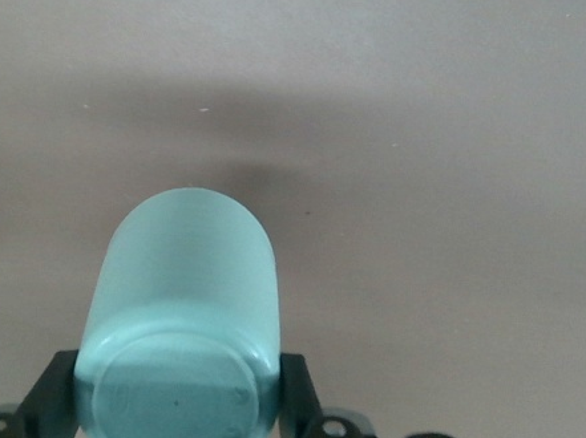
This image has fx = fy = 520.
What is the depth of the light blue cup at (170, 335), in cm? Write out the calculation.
Physical span ≈ 5.4 cm
Opposite edges: (84, 332), (279, 341)
Span in pixels = √((279 − 84)² + (341 − 332)²) = 195 px
Depth = focal length × physical span / span in pixels = 520 × 5.4 / 195 = 14.4 cm
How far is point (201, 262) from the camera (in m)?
0.157
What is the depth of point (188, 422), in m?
0.138
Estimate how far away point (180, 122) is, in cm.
38.1
